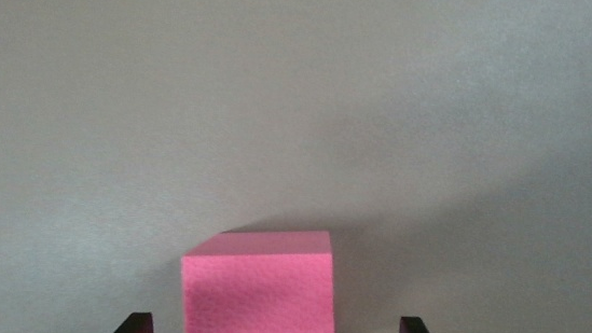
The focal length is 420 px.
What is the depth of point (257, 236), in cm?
21.1
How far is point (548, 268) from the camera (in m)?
0.219
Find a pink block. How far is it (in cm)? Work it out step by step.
Position in the image: (260, 316)
Opposite edges: (184, 320), (333, 317)
Span in pixels = √((333 - 184)² + (320 - 317)²) = 149 px
Real span ≈ 5.9 cm
Distance = focal length · real span / span in pixels = 420 · 5.9 / 149 = 16.6 cm
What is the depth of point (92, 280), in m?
0.228
